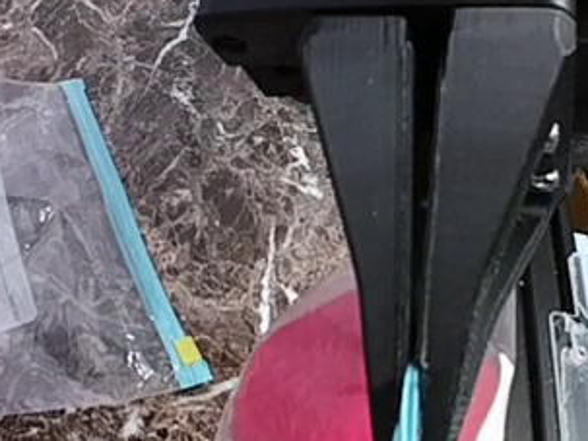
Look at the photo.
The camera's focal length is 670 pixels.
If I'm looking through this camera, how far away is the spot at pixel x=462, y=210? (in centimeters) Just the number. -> 10.2
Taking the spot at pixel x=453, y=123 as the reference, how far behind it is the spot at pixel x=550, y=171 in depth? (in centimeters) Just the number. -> 2.7
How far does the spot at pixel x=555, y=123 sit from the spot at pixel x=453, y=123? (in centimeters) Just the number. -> 1.8
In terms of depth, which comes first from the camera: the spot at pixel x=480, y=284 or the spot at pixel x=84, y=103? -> spot at pixel x=480, y=284
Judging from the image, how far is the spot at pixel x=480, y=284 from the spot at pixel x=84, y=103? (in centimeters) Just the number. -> 36.3
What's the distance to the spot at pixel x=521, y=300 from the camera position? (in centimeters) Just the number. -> 40.0
